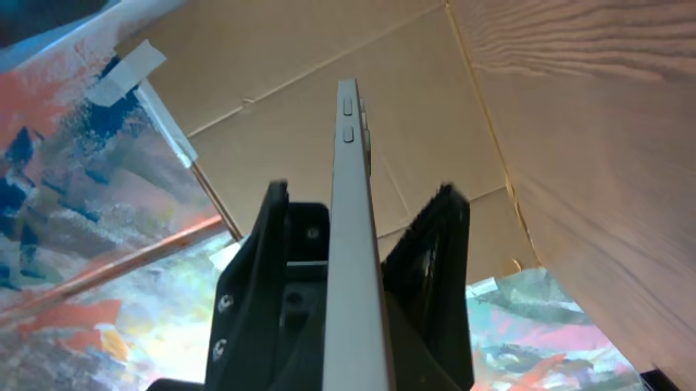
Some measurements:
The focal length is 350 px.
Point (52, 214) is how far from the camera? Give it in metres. Roughly 0.823 metres.
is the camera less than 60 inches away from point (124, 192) Yes.
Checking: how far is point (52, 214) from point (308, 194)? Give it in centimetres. Roughly 61.2 centimetres.
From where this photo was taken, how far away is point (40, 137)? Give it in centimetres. Roughly 76.0 centimetres.
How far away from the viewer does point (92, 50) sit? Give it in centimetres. Roughly 69.1 centimetres.
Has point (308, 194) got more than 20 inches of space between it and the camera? Yes.
